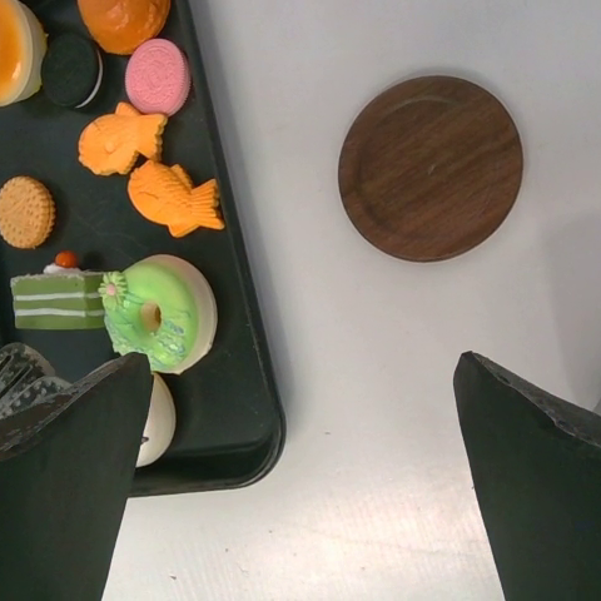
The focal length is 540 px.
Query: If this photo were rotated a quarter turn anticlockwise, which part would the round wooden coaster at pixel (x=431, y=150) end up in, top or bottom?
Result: top
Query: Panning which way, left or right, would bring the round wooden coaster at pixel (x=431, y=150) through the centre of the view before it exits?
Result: right
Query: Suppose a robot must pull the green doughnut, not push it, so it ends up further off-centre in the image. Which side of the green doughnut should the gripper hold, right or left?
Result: left
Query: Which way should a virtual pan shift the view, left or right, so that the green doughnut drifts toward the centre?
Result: left
